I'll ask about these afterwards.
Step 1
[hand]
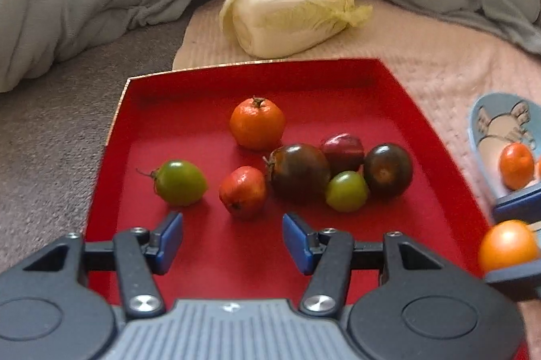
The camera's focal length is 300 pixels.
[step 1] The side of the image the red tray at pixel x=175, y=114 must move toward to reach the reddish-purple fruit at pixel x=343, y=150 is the right.
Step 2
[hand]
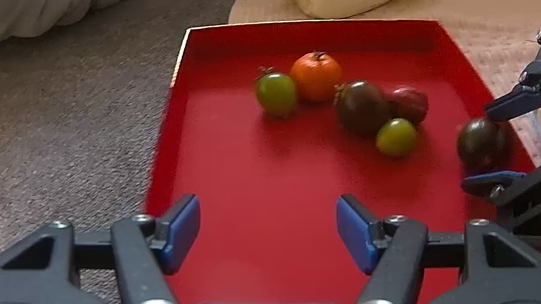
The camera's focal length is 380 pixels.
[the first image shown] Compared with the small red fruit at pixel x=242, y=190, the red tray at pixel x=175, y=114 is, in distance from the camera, farther.
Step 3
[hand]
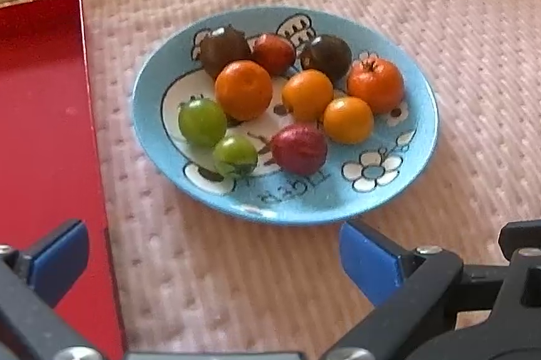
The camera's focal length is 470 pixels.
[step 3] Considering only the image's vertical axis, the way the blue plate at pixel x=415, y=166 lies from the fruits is down.
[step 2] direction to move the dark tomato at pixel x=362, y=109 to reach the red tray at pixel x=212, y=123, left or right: left
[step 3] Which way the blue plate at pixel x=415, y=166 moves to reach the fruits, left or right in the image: left.
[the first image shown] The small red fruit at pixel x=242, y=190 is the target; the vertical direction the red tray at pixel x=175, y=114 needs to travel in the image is down.
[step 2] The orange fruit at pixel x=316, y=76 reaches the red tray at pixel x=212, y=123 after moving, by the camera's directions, 0.079 m to the left, 0.036 m down and 0.003 m forward.
